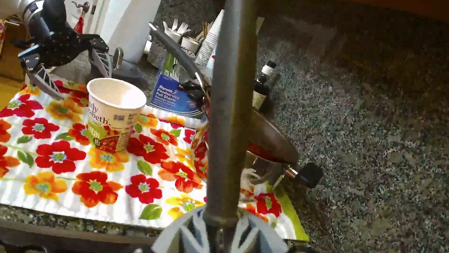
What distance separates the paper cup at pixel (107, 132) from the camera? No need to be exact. roughly 343 mm
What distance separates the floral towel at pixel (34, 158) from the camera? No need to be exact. roughly 283 mm
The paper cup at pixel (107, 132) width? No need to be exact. roughly 71 mm
